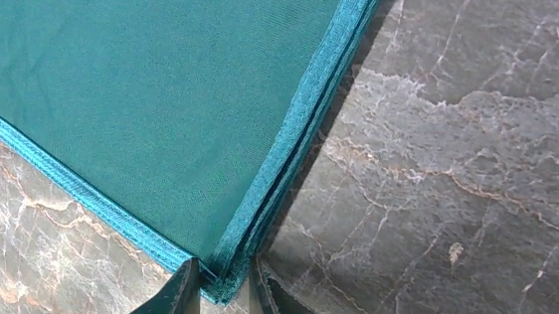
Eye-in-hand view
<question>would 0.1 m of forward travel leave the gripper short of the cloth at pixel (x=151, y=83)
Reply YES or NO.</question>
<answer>NO</answer>
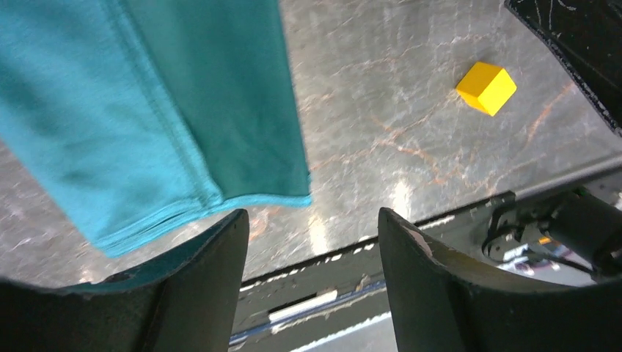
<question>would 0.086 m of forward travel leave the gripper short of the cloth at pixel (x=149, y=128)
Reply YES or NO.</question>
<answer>NO</answer>
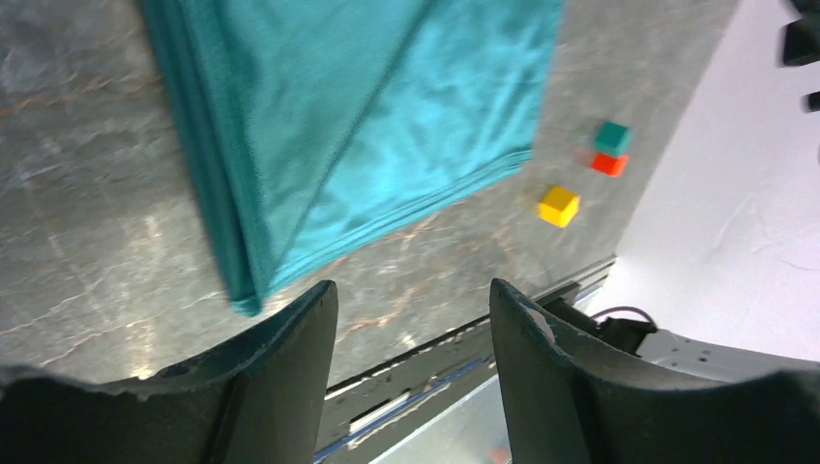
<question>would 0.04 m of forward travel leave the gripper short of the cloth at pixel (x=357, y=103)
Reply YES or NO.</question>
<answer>YES</answer>
